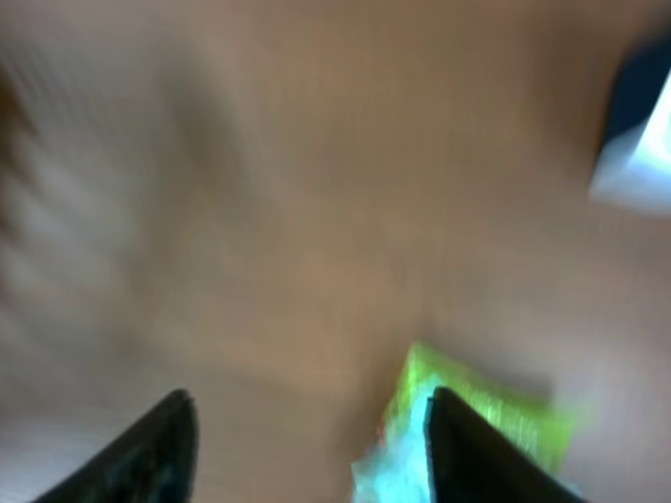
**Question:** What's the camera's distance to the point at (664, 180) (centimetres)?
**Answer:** I'd say 34.9 centimetres.

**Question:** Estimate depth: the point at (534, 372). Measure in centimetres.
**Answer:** Approximately 34.8 centimetres.

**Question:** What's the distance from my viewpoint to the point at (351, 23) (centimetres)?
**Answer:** 33.8 centimetres or so.

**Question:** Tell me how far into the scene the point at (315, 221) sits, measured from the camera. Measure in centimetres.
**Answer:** Close to 32.5 centimetres.

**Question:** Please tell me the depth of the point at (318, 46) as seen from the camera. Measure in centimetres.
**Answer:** I'd say 33.2 centimetres.

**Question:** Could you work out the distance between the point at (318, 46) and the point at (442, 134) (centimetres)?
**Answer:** Estimated: 11.3 centimetres.

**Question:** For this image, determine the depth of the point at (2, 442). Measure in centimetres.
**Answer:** It's about 28.0 centimetres away.

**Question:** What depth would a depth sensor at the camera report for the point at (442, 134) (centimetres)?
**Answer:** The point at (442, 134) sits about 34.6 centimetres away.

